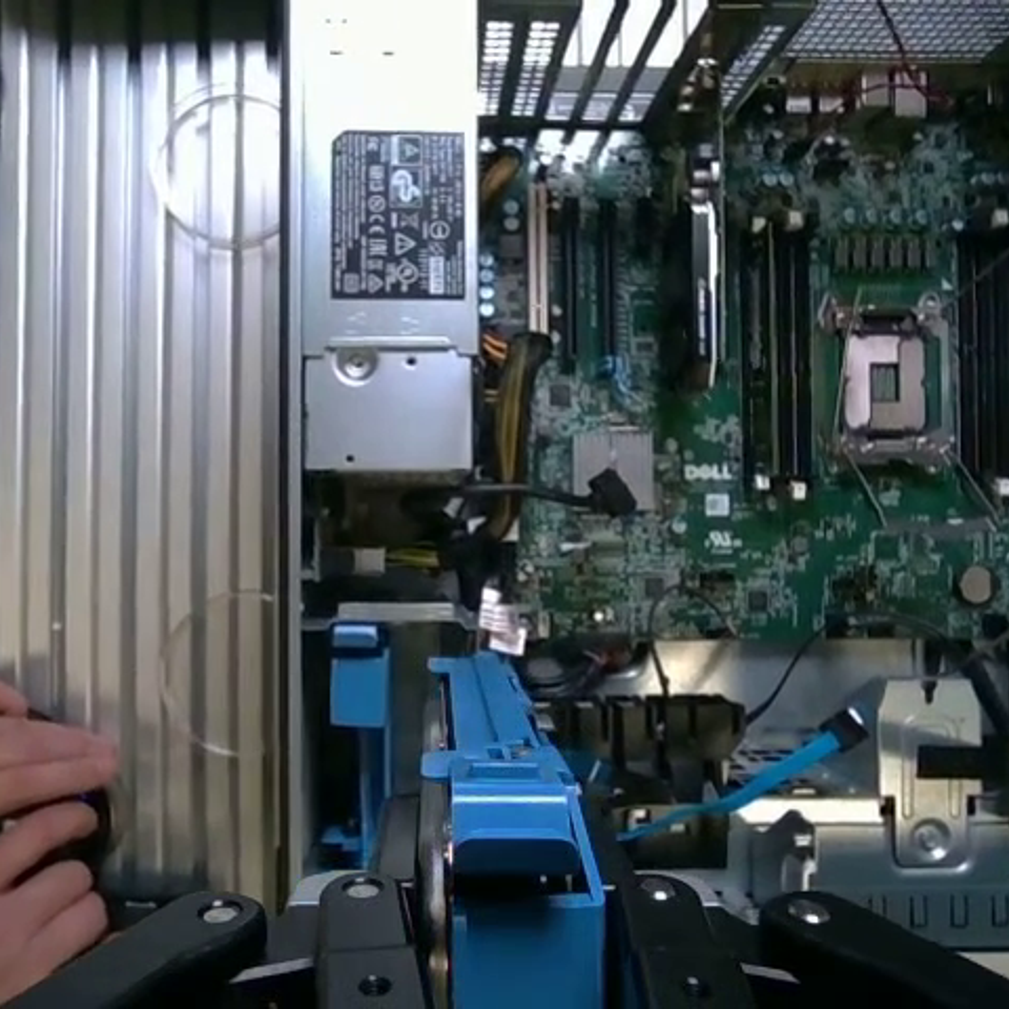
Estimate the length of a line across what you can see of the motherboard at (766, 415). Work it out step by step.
Actual span ≈ 29.2 cm
Edges: (752, 125), (777, 640)
Span in pixels = sqrt((777 - 752)^2 + (640 - 125)^2) = 516 px
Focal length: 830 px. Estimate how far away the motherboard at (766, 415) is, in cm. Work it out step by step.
Distance from the camera = focal length * actual span / span in pixels = 830 * 29.2 / 516 = 47.0 cm
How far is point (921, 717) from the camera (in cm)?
37.9
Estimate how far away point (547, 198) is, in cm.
45.5
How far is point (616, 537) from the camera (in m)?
0.462
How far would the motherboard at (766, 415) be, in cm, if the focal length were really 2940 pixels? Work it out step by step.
Distance from the camera = focal length * actual span / span in pixels = 2940 * 29.2 / 516 = 166.4 cm
